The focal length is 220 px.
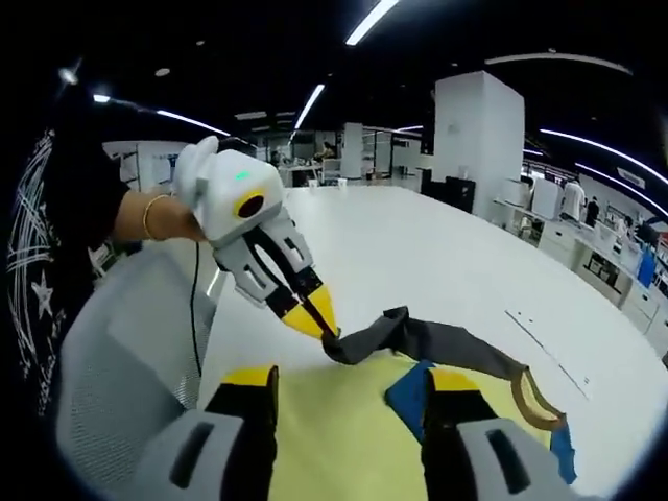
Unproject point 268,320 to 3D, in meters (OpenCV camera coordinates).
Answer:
(-0.133, 0.091, 0.352)

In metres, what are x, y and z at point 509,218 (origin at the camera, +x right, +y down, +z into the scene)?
(2.136, -0.644, 2.242)

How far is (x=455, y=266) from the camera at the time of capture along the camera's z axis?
548 millimetres

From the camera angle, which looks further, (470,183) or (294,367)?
(470,183)

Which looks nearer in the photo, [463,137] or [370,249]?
[370,249]

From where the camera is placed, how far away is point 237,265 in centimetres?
17.2

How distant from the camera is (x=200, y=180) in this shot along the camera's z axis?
12.0cm

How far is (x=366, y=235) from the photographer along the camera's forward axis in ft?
2.37

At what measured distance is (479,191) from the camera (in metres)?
2.20

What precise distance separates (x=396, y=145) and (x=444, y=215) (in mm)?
5896

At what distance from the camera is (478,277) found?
501mm

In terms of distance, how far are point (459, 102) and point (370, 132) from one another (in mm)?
3970

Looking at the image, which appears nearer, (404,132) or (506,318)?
(506,318)

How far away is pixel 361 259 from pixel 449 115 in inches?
120.10

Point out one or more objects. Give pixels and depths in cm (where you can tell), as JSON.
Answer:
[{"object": "collar", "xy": [533, 401]}, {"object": "white pillar", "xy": [475, 132], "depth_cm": 199.6}]

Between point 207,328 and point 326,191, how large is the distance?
133.1 cm

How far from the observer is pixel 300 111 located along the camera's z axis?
451.7cm

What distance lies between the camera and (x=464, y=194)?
2226 millimetres
